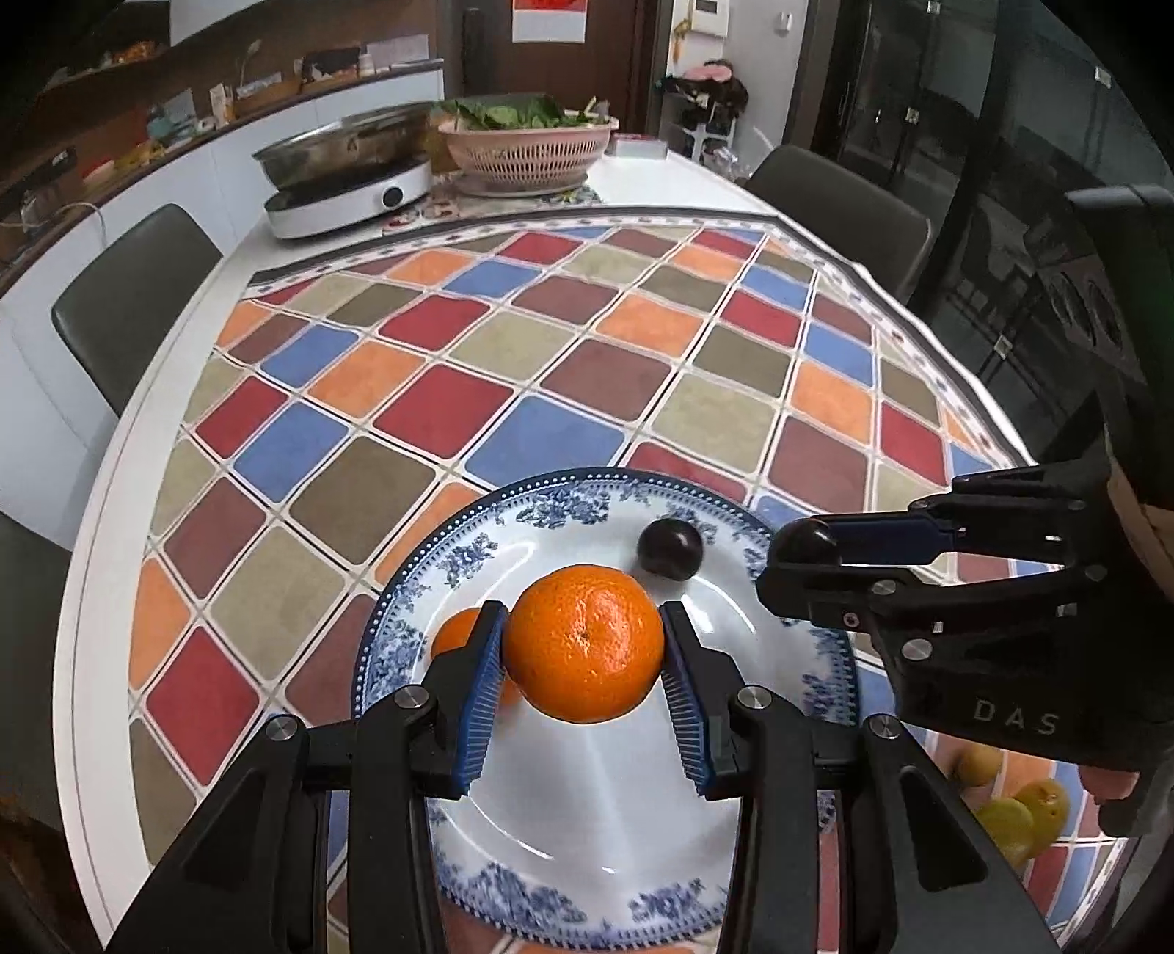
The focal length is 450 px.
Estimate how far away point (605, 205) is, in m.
0.497
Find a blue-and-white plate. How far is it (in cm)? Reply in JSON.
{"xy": [580, 839], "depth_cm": 14.0}
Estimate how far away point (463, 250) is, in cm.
40.2
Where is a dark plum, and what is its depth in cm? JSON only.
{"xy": [670, 548], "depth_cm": 19.2}
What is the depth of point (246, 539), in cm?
20.8
